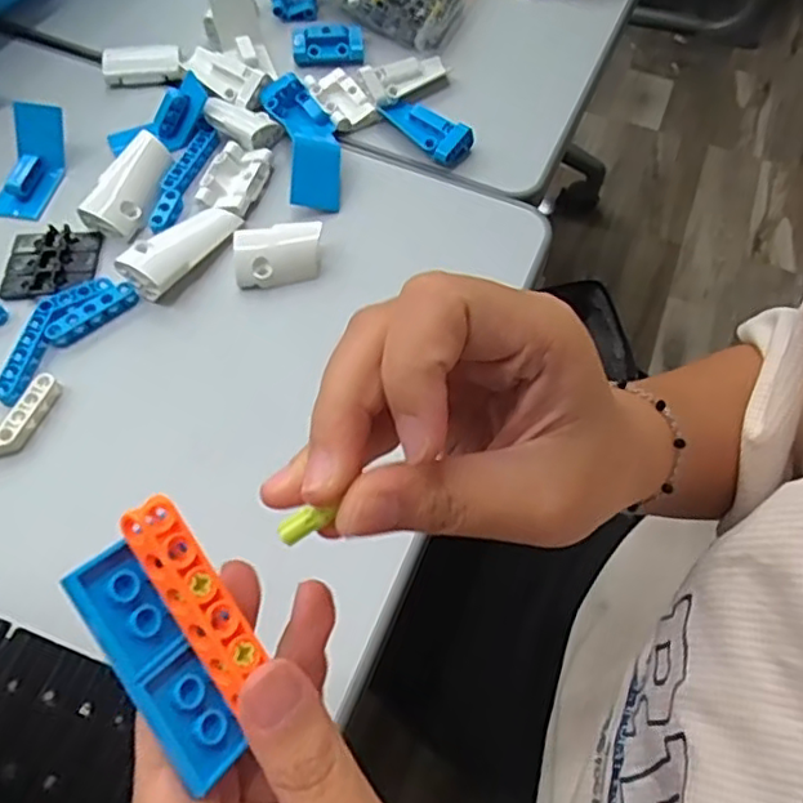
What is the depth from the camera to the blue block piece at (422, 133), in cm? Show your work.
Edge pixels: (380, 111), (470, 152)
True size parallel to the image plane ~ 6.6 cm
Apparent size = sqrt((470 - 380)**2 + (152 - 111)**2) = 99 px
Focal length ~ 730 px
Distance = focal length * true size / apparent size = 730 * 6.6 / 99 = 48.7 cm
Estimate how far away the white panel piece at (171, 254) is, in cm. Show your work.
Edge pixels: (140, 294), (234, 213)
True size parallel to the image plane ~ 7.0 cm
Apparent size = sqrt((234 - 140)**2 + (294 - 213)**2) = 124 px
Distance = focal length * true size / apparent size = 730 * 7.0 / 124 = 41.2 cm
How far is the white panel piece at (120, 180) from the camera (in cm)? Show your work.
Edge pixels: (154, 135), (88, 227)
True size parallel to the image plane ~ 6.8 cm
Apparent size = sqrt((154 - 88)**2 + (227 - 135)**2) = 113 px
Distance = focal length * true size / apparent size = 730 * 6.8 / 113 = 43.9 cm
